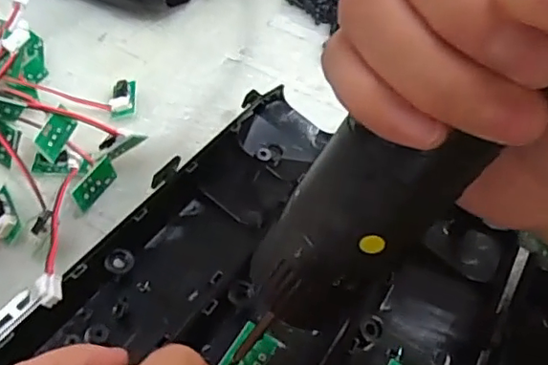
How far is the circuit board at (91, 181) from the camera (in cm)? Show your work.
Edges: (112, 162), (76, 205)
Real span ~ 2.8 cm
Apparent span = sqrt((112 - 76)**2 + (205 - 162)**2) = 56 px
Focal length ~ 580 px
Depth = focal length * real span / apparent span = 580 * 2.8 / 56 = 29.0 cm
